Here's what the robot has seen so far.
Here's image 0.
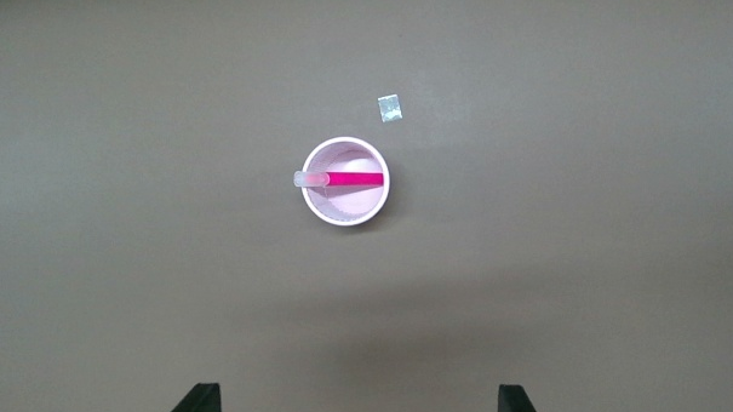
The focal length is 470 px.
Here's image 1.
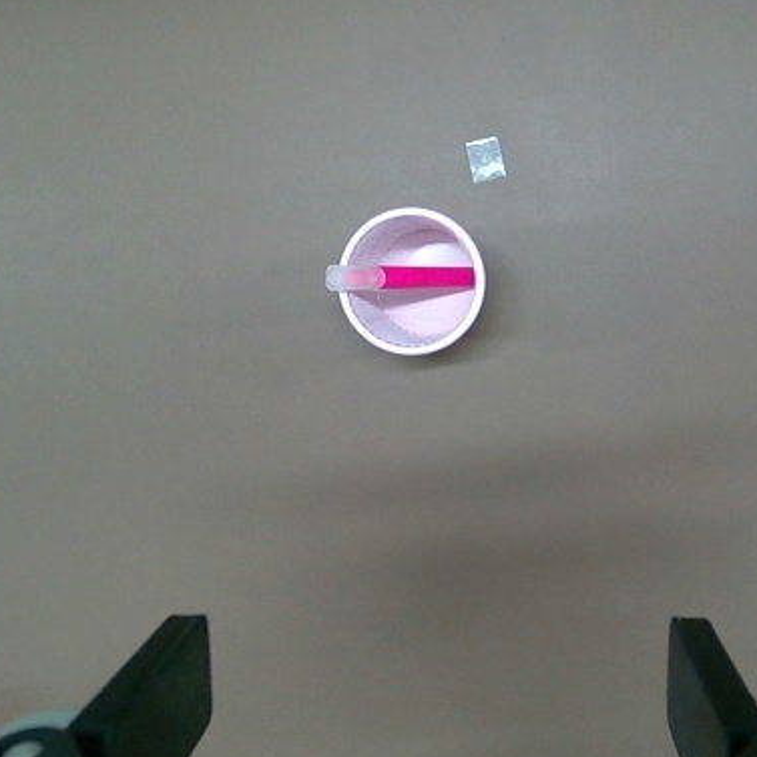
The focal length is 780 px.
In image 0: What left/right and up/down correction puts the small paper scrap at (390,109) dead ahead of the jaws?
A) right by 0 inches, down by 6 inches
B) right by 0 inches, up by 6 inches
B)
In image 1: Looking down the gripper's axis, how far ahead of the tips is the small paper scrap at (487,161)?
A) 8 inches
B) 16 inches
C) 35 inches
B)
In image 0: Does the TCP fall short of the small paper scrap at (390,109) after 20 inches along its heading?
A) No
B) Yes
A)
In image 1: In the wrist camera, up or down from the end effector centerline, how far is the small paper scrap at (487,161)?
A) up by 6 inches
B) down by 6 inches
A)
